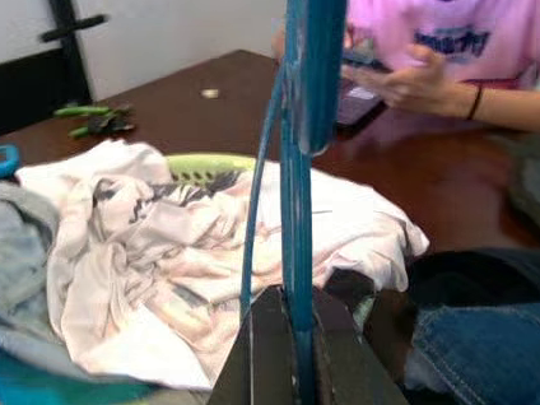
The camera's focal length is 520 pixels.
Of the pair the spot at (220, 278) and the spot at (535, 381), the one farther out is the spot at (220, 278).
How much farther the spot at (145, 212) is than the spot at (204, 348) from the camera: 0.145 metres.
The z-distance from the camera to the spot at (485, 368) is 0.320 metres.
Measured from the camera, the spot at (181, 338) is 0.305 metres away.
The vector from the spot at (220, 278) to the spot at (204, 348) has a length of 0.108 metres.
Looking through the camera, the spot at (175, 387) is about 0.277 metres away.
